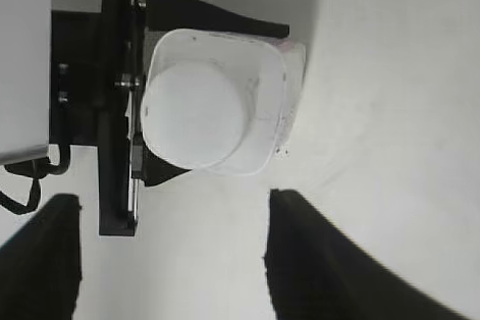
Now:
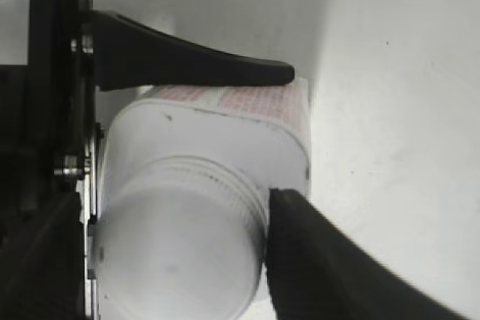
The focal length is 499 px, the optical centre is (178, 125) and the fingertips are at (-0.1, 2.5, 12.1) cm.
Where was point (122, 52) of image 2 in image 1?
[166, 3]
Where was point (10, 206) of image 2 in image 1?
[87, 102]
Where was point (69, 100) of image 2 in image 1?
[127, 43]
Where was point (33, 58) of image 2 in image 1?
[104, 8]
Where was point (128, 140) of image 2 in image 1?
[166, 53]
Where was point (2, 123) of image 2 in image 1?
[84, 47]
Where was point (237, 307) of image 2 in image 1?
[229, 146]
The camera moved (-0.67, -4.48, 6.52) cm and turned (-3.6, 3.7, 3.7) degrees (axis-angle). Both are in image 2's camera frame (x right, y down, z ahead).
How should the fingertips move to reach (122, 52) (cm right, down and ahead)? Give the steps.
In image 1: (166, 3)
Lens distortion: small
Without the rotation = (166, 3) rotated by (3.6, -3.7, -3.7) degrees = (124, -29)
Parallax in y = -29 - 52 = -81 px
Pixels from centre = -29 - 125 = -154 px
Depth = (focal length * move down - pixels from centre * move ahead) / parallax = (499 * (-4.48) - (-154) * 6.52) / (-81) = (-2235.52 - (-1004.08)) / (-81) = -1231.44 / (-81) = 15.2 cm
Right of the camera = (x - centre x) * depth / focal length = (122 - 178) * 15.2 / 499 = -1.7 cm
Down from the camera = (y - centre y) * depth / focal length = (52 - 125) * 15.2 / 499 = -2.2 cm
Offset = (right, down, depth) - fingertips = (-1.7, -2.2, 15.2) - (-0.1, 2.5, 12.1) = (-1.6, -4.7, 3.1) cm
Between the fingers? no
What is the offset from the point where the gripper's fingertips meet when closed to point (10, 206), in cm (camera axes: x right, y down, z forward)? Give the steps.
In image 1: (87, 102)
Lens distortion: small
Without the rotation = (87, 102) rotated by (3.6, -3.7, -3.7) degrees = (50, 77)
Parallax in y = 77 - 206 = -129 px
Pixels from centre = 77 - 125 = -48 px
Depth = (focal length * move down - pixels from centre * move ahead) / parallax = (499 * (-4.48) - (-48) * 6.52) / (-129) = (-2235.52 - (-312.96)) / (-129) = -1922.56 / (-129) = 14.9 cm
Right of the camera = (x - centre x) * depth / focal length = (10 - 178) * 14.9 / 499 = -5.0 cm
Down from the camera = (y - centre y) * depth / focal length = (206 - 125) * 14.9 / 499 = 2.4 cm
Offset = (right, down, depth) - fingertips = (-5.0, 2.4, 14.9) - (-0.1, 2.5, 12.1) = (-4.9, -0.1, 2.8) cm
Between the fingers? no
